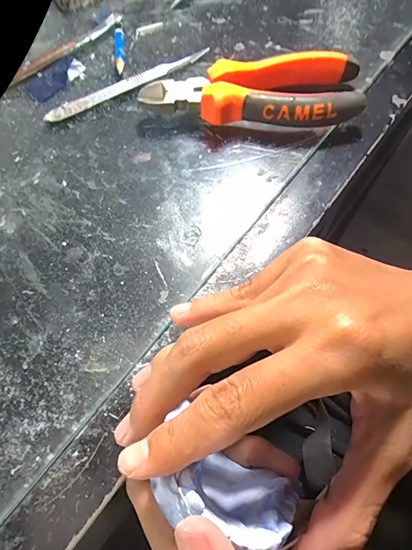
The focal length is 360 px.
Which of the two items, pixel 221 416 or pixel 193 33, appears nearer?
pixel 221 416

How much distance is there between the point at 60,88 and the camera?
11.08 inches

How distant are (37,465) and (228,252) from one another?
0.492 ft

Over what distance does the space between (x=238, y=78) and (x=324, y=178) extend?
90 mm

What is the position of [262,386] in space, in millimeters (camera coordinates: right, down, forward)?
(17, 34, 109)

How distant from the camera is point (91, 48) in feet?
0.978

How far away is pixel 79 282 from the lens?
212 mm

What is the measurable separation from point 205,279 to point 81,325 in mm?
75

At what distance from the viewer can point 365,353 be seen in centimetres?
10.6

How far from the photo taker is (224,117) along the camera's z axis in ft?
0.799

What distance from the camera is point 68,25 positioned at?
1.048ft

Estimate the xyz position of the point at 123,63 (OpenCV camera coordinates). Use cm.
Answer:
(-6.5, -16.6, 28.3)

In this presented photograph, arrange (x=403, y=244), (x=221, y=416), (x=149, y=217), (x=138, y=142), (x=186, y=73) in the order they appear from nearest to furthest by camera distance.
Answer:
1. (x=221, y=416)
2. (x=149, y=217)
3. (x=138, y=142)
4. (x=186, y=73)
5. (x=403, y=244)

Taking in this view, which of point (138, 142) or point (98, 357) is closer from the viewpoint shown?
point (98, 357)

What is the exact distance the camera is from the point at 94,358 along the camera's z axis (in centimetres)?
19.6

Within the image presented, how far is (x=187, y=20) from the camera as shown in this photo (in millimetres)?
314

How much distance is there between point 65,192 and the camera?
0.241 metres

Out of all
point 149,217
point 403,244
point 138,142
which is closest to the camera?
point 149,217

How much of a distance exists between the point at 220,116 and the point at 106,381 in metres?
0.182

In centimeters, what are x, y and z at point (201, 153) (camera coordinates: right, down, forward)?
(-0.3, -8.4, 25.0)

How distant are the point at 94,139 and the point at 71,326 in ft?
0.455

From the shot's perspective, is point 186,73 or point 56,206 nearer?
point 56,206

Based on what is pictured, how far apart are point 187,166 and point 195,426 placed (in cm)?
18.1
